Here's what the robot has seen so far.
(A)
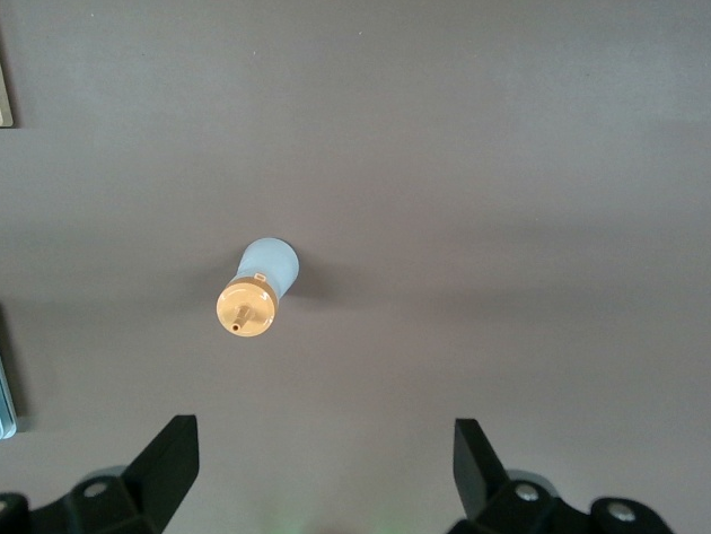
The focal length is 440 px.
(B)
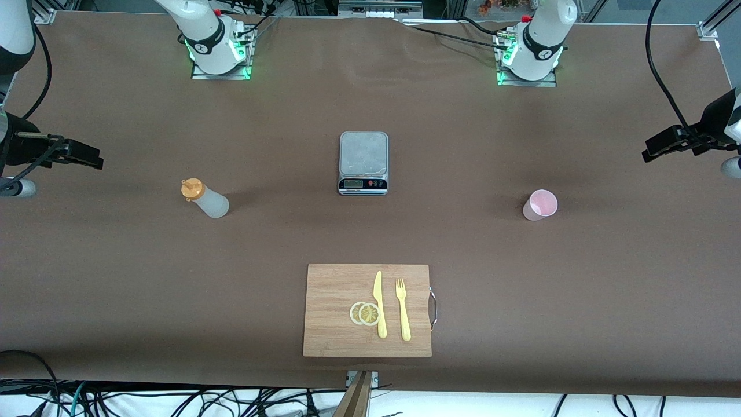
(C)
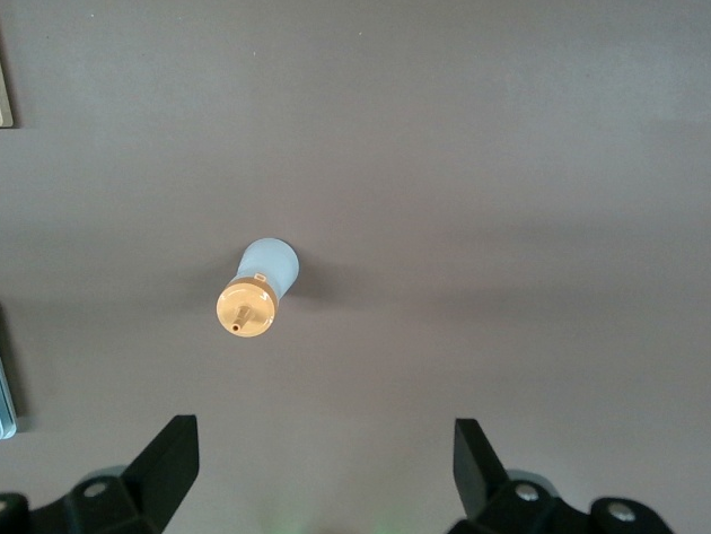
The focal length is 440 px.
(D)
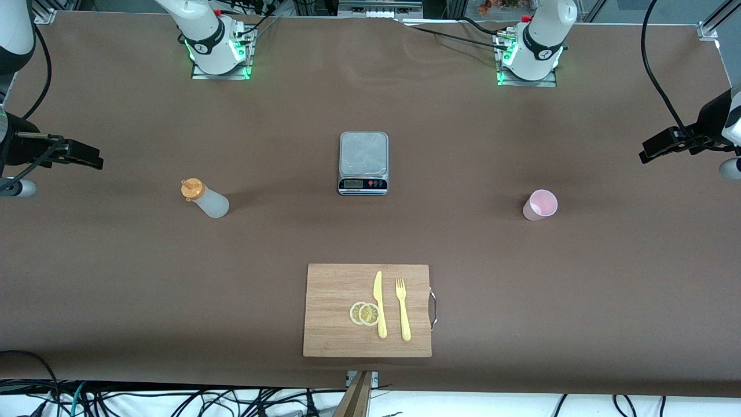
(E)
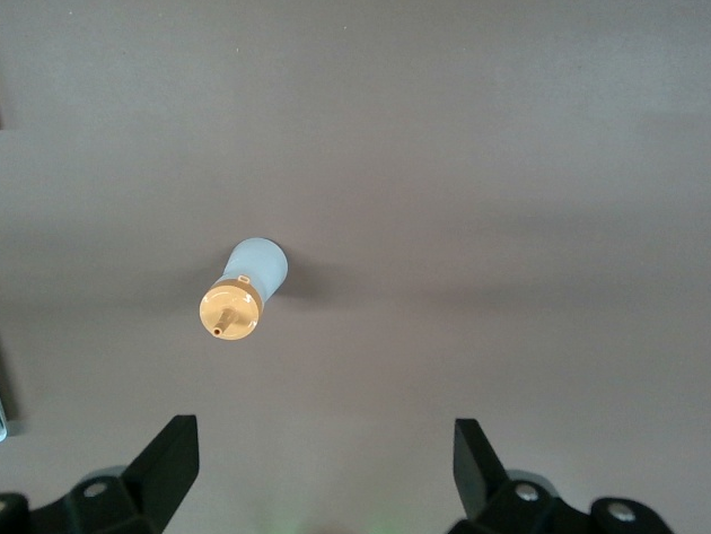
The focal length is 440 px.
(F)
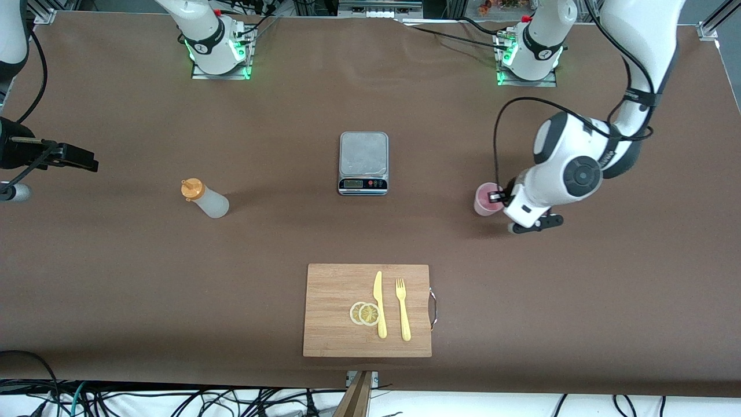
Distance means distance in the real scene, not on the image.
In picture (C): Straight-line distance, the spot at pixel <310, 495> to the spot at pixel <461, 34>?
0.652 m
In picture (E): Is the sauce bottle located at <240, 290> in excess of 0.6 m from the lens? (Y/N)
N
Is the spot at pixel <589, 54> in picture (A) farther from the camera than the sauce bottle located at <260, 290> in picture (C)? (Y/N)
Y
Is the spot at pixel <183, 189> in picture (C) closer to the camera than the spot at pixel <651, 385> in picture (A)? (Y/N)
Y
